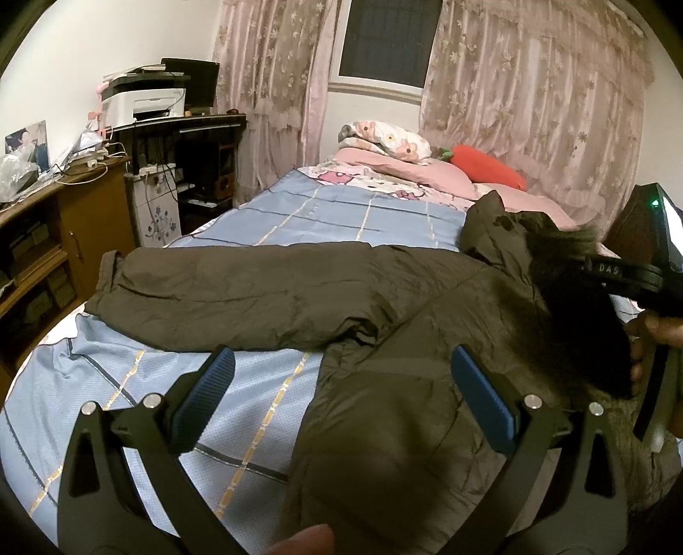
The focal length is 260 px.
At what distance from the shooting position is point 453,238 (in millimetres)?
575

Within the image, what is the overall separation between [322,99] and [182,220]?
1.140 meters

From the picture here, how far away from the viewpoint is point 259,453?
0.159 m

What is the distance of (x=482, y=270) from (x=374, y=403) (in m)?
0.339

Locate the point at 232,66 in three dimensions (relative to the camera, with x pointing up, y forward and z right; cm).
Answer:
(144.8, 130.7, -77.3)

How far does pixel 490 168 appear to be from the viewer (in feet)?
3.829

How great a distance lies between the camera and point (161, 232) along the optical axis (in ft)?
3.716

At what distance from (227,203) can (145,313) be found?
1.605 metres

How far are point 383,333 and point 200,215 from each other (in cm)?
168.2

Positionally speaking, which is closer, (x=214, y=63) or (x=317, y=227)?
(x=317, y=227)

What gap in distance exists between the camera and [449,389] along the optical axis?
20.3cm

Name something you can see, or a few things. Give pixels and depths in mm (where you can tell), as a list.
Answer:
- dark window (389,38)
- printer (145,100)
- bed (349,214): 609 mm

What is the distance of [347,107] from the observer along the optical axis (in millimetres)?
1371

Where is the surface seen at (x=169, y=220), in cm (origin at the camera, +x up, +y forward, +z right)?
(27.5, 115.5, -91.4)

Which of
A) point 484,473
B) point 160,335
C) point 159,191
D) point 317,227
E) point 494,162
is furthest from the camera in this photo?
point 494,162

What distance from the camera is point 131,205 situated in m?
0.884

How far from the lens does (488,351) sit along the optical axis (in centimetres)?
26.3

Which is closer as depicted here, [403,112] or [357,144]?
[357,144]
